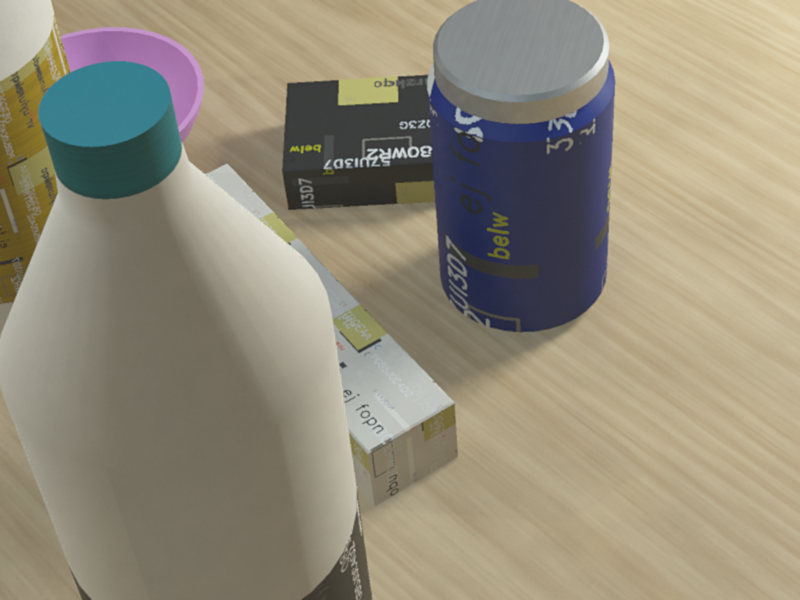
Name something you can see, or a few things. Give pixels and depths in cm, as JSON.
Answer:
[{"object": "jar", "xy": [522, 160], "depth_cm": 63.4}, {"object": "box", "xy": [357, 143], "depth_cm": 77.2}]

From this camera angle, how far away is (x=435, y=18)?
0.881 metres

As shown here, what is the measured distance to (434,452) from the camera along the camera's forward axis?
65.8 cm

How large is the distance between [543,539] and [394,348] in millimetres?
101

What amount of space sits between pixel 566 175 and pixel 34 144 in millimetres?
218

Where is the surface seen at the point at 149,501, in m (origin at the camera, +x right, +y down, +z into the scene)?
(-0.062, 0.050, 0.394)

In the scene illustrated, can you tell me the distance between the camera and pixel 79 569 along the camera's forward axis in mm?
441

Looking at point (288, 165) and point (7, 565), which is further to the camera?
point (288, 165)

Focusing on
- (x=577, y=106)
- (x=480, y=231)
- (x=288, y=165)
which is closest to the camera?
(x=577, y=106)

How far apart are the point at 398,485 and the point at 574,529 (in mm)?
75

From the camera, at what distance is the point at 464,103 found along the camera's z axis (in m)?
0.628

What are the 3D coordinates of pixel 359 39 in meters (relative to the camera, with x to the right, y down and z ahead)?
(-0.022, -0.144, 0.873)

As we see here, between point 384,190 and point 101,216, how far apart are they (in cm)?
41.6

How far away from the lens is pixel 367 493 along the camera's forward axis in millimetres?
655

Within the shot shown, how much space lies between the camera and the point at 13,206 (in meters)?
0.659

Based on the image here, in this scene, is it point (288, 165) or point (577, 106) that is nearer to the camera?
point (577, 106)

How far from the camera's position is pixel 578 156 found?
0.641m

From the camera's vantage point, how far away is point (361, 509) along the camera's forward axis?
65.6cm
